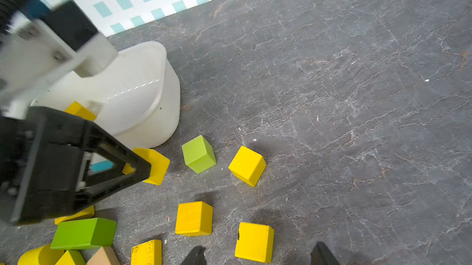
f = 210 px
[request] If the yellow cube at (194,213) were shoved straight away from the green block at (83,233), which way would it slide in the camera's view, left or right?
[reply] right
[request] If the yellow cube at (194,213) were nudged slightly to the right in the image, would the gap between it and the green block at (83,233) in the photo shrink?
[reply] no
